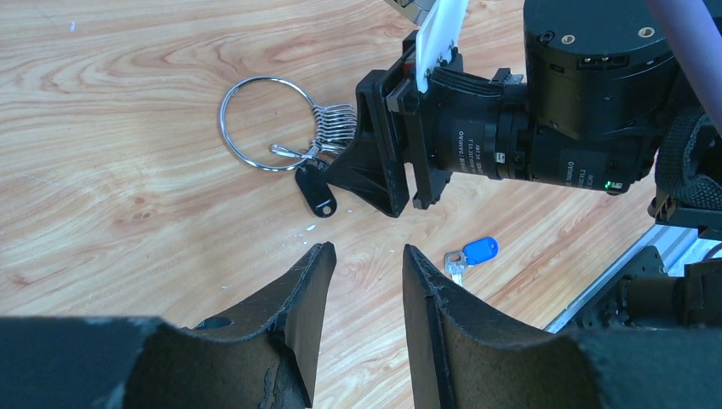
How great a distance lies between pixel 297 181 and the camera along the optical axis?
0.304 metres

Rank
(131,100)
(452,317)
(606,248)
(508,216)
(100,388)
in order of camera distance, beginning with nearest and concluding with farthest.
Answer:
(100,388), (452,317), (131,100), (508,216), (606,248)

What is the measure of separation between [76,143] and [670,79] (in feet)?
1.062

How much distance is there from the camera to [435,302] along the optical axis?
88 mm

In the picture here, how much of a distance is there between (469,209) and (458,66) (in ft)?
0.589

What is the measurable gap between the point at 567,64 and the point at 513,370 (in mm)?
120

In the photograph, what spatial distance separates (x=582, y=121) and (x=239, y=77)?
0.838 ft

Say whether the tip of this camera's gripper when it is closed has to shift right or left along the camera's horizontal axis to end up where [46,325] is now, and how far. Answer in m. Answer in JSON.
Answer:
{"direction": "left", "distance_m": 0.028}

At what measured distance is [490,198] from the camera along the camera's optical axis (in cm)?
40.1

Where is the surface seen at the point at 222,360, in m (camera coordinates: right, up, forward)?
(-0.018, -0.019, 0.045)

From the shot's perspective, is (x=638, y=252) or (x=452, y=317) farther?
(x=638, y=252)

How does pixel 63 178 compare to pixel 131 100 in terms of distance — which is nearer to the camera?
pixel 63 178

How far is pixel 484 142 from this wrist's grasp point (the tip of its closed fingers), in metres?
0.103

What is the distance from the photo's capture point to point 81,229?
23.7 cm

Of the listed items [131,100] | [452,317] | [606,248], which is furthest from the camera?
[606,248]

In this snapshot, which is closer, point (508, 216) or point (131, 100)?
point (131, 100)

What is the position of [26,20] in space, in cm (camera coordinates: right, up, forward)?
(-22.7, 12.5, 24.3)

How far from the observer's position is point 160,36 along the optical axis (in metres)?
0.278

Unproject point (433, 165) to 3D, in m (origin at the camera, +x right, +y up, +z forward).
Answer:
(0.042, 0.027, 0.232)

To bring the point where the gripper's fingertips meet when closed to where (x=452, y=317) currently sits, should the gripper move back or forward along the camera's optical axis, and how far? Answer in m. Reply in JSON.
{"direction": "back", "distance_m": 0.071}

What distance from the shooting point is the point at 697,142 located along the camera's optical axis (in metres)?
0.145

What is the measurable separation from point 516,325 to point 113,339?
0.222ft

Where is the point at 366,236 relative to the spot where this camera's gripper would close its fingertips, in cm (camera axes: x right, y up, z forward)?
(0.0, -0.8, 17.8)

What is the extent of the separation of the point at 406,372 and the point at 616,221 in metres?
0.376

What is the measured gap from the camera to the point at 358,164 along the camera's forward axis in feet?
0.888

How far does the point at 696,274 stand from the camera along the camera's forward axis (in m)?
0.383

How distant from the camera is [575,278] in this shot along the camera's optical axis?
44.3 centimetres
